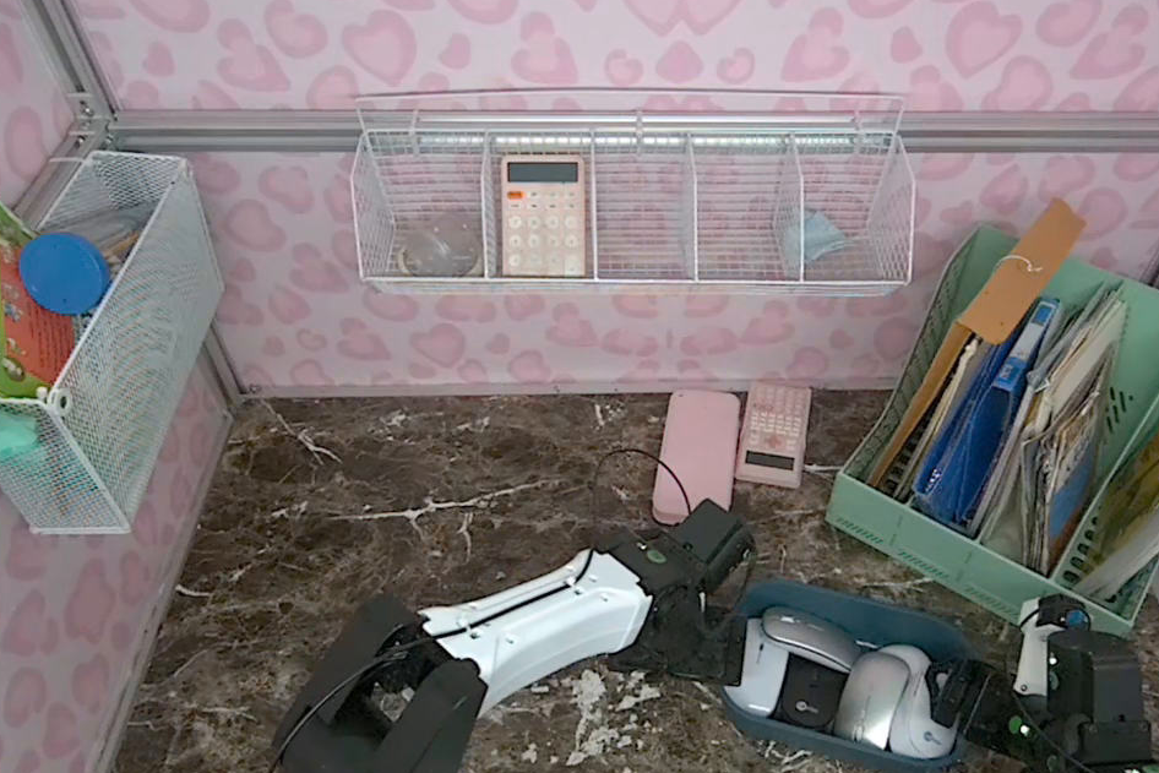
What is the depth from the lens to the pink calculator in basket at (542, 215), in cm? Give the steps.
True span ≈ 13.3 cm
Opposite edges: (542, 151), (542, 279)
Span in the image = 279 - 151 = 128 px
Focal length ≈ 920 px
Depth = focal length * true span / span in the image = 920 * 13.3 / 128 = 95.6 cm
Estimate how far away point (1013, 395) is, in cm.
91.4
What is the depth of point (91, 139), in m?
0.916
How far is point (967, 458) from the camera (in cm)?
99.7
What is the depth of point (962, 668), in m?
0.803
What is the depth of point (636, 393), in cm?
123.1
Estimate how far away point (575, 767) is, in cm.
90.5
